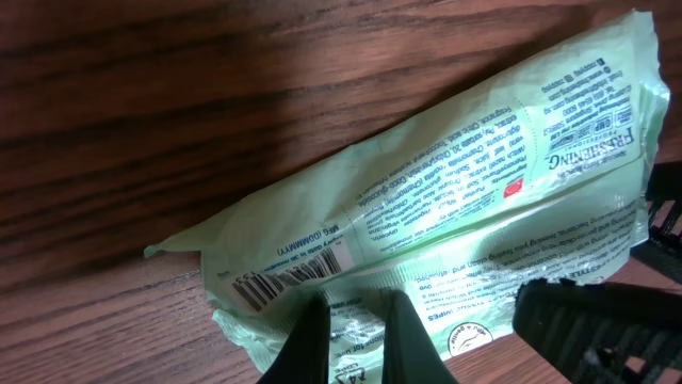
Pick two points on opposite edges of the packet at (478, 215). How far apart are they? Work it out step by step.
Physical size ≈ 12.5 cm
Edges: (229, 338), (661, 126)
Size in the image = √((661 - 229)² + (338 - 126)²) = 481 px
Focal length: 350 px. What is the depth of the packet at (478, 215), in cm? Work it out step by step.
Depth = focal length × physical size / size in the image = 350 × 12.5 / 481 = 9.1 cm
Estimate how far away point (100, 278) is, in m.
0.08
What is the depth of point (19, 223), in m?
0.07
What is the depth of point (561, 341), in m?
0.08
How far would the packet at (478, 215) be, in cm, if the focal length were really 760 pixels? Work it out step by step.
Depth = focal length × physical size / size in the image = 760 × 12.5 / 481 = 19.8 cm
